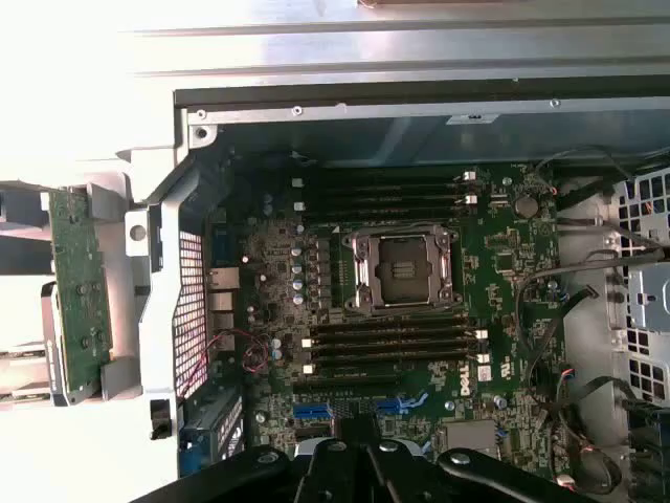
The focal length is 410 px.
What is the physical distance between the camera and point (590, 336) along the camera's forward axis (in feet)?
1.243

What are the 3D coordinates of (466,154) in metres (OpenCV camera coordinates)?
(0.109, -0.084, 0.339)

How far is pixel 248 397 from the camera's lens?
356mm

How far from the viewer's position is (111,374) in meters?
0.337

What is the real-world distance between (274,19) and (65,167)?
9.44 inches

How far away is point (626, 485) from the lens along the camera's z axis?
0.355 meters

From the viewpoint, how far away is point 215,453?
25.5cm

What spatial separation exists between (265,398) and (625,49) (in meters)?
0.475

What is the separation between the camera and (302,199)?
14.04 inches

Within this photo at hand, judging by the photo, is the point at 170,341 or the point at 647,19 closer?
the point at 170,341

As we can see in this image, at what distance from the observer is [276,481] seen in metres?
0.095

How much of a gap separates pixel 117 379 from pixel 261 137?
0.785 feet

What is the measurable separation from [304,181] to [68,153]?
0.733ft

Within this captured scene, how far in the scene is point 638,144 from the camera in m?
0.310

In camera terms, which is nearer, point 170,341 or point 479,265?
point 170,341

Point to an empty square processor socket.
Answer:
(403, 270)

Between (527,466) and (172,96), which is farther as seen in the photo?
(527,466)

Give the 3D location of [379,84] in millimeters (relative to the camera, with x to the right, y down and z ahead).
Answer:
(24, -91, 217)
